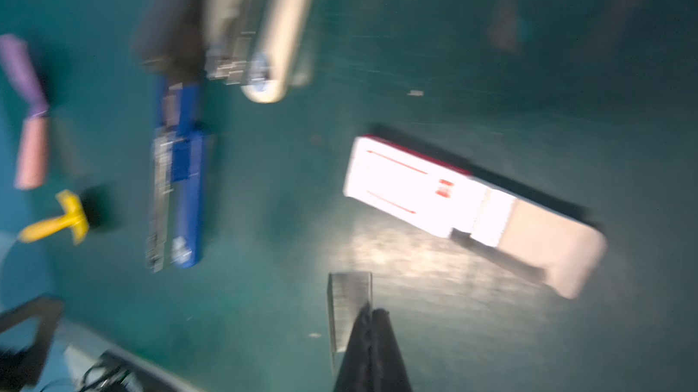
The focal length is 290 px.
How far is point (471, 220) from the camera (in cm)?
16.7
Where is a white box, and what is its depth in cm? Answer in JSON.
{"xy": [415, 188], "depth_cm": 17.3}
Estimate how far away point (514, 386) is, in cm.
18.1
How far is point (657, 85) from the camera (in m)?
0.13
